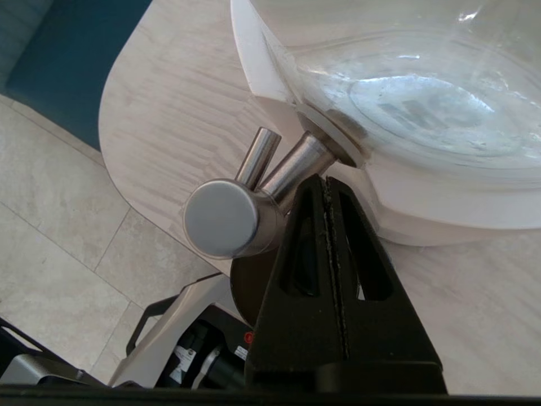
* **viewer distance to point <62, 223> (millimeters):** 1452
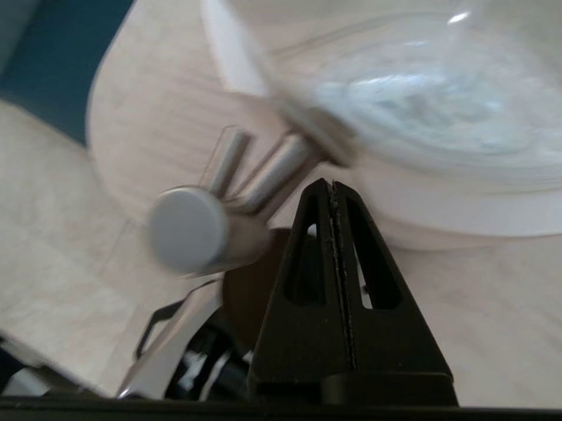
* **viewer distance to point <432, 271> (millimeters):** 334
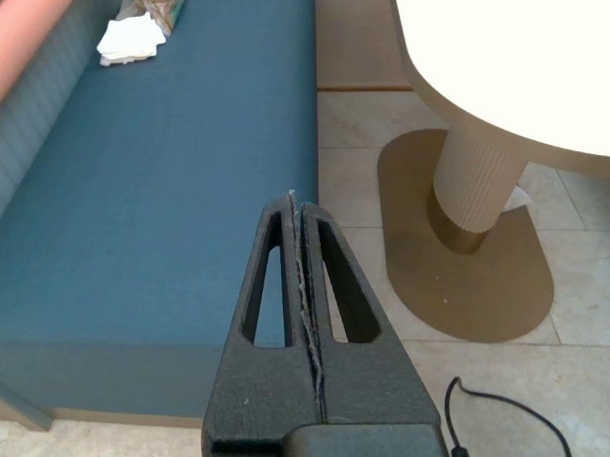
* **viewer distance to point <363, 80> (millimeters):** 1739
